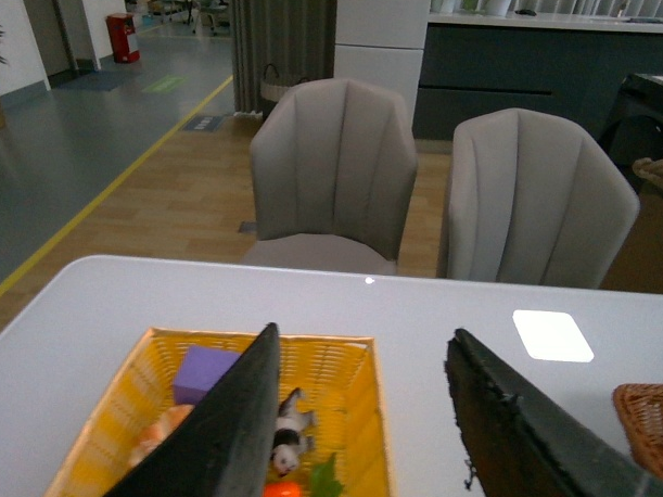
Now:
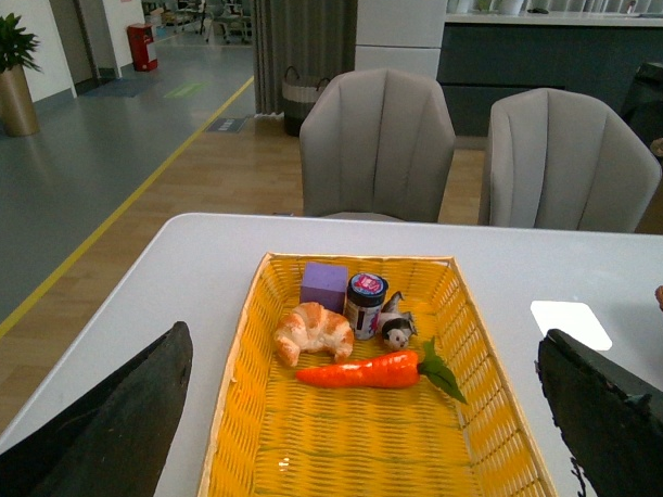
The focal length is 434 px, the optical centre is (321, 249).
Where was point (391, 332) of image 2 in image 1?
[278, 450]
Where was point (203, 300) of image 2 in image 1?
[76, 380]
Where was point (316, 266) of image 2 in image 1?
[199, 353]
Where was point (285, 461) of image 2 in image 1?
out of view
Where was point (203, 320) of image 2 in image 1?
[67, 415]
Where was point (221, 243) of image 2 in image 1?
[123, 296]
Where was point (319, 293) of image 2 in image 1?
[192, 394]
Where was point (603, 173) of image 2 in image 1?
[578, 204]
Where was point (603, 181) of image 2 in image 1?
[577, 214]
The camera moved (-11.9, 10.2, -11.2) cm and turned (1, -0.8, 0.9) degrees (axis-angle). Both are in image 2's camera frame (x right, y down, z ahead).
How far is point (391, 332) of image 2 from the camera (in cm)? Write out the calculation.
In image 1: (278, 450)
Lens distortion: small
Without the rotation = (278, 450) rotated by (-1, 0.8, -0.9) degrees = (287, 460)
Disparity in y = 460 − 332 = 128 px
Pixels from centre = 460 − 249 = 211 px
Depth = (focal length × move down − pixels from centre × move ahead) ÷ disparity = (434 × 10.2 − 211 × (-11.2)) ÷ 128 = (4426.8 − (-2363.2)) ÷ 128 = 6790 ÷ 128 = 53.0 cm
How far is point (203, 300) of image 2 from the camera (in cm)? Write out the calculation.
In image 1: (76, 380)
Lens distortion: small
Without the rotation = (76, 380) rotated by (-1, 0.8, -0.9) degrees = (85, 391)
Disparity in x = 85 − 203 = -118 px
Pixels from centre = 85 − 321 = -236 px
Depth = (focal length × move right − pixels from centre × move ahead) ÷ disparity = (434 × (-11.9) − (-236) × (-11.2)) ÷ (-118) = (-5164.6 − 2643.2) ÷ (-118) = -7807.8 ÷ (-118) = 66.2 cm
